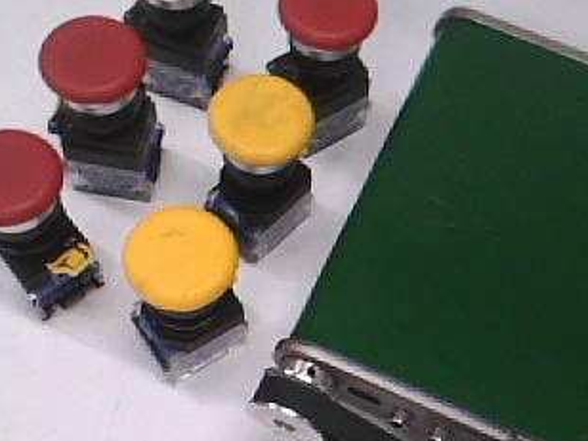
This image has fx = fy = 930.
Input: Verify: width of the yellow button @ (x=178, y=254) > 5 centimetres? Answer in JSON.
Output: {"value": false}
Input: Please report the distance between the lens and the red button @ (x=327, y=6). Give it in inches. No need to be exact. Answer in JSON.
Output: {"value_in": 14}
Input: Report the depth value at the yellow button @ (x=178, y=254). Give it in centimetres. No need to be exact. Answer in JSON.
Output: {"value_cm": 31}
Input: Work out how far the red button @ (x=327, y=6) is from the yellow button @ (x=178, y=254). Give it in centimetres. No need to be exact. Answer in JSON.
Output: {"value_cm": 12}
